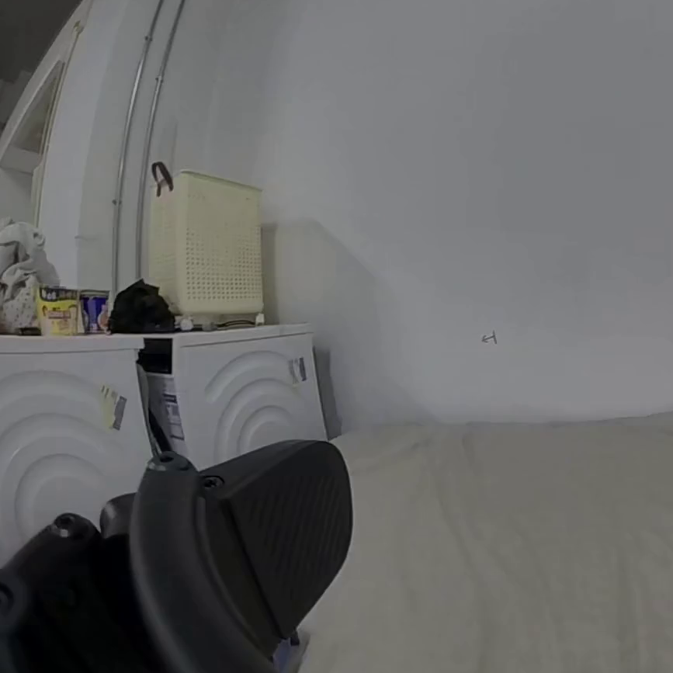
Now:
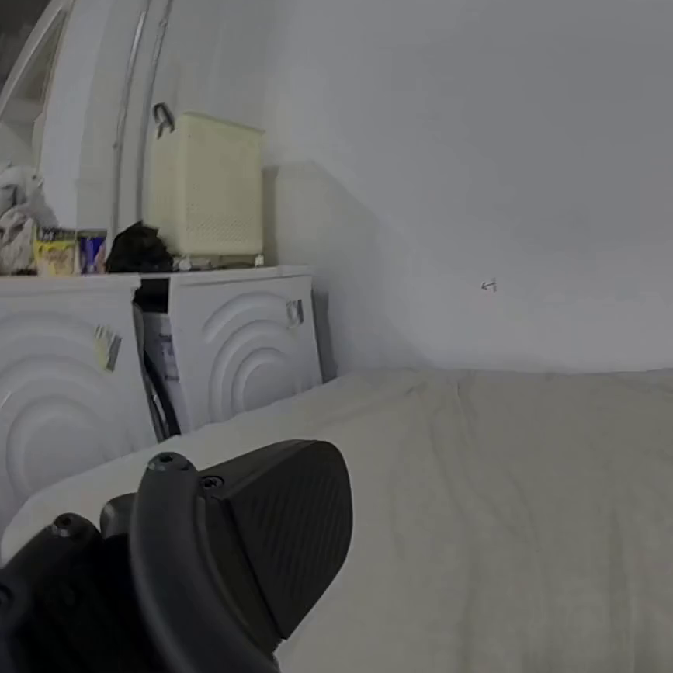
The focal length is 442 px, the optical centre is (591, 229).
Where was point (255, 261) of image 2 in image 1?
[256, 319]
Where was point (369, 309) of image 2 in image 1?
[372, 364]
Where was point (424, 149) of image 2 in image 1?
[419, 205]
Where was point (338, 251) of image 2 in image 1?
[339, 307]
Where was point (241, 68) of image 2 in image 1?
[236, 126]
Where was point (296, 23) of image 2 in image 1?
[289, 81]
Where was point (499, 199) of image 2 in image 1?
[495, 252]
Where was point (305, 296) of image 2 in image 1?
[307, 354]
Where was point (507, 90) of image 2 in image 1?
[498, 144]
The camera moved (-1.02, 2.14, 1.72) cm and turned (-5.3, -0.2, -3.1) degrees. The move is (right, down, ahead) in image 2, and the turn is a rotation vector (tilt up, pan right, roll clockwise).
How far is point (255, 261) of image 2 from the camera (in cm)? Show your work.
In image 1: (256, 319)
Lens distortion: too large to triangulate
Depth by eye ≈ 123.3 cm
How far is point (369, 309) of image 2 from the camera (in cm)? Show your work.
In image 1: (372, 364)
Lens distortion: too large to triangulate
Depth by eye ≈ 134.1 cm
